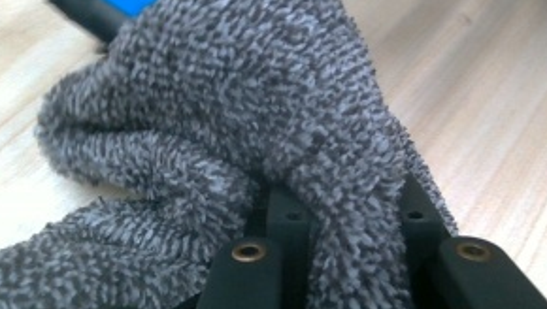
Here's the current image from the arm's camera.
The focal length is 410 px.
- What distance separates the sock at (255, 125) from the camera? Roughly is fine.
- 8 cm
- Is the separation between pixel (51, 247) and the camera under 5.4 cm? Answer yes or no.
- no
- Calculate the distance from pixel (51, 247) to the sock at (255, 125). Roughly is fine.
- 5 cm
